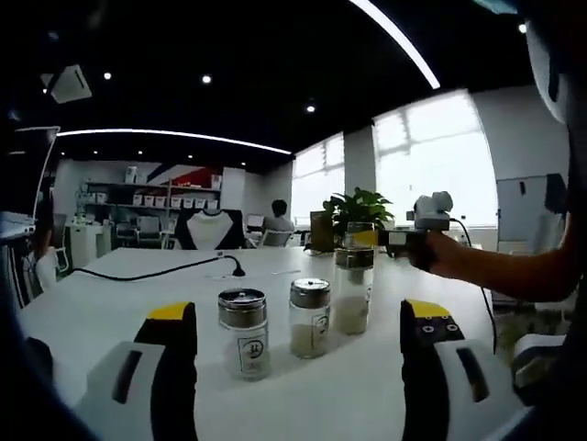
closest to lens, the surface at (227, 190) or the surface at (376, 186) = the surface at (376, 186)
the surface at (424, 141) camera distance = 2.03 m
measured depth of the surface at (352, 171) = 3.04 m
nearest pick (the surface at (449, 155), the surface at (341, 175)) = the surface at (449, 155)
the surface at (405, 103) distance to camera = 2.15 m
